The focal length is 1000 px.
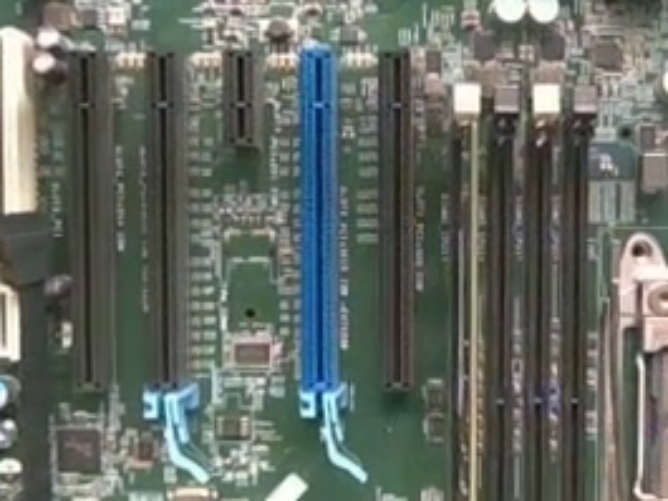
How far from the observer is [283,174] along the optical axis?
0.898ft

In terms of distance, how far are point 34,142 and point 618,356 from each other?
168 mm

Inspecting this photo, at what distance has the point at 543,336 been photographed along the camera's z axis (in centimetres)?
26.7

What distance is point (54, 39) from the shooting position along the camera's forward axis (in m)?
0.266

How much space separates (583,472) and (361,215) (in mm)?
93

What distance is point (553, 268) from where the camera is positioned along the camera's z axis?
0.267 meters

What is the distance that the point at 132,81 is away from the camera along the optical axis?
27.6 cm

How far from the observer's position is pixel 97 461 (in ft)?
0.914

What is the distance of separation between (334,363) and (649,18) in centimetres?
12.7

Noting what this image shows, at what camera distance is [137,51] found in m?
0.276

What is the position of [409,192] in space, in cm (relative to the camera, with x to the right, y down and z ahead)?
(2.1, -1.6, 26.7)

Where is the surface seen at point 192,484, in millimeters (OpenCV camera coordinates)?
(-38, 65, 277)

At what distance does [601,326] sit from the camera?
0.268 m

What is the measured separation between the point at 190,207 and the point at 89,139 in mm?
31

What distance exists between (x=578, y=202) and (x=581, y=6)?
0.054 meters

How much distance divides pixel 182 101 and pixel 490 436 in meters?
0.123

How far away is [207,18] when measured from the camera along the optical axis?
0.900 feet

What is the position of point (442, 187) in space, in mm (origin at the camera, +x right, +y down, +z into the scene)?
(30, -17, 270)
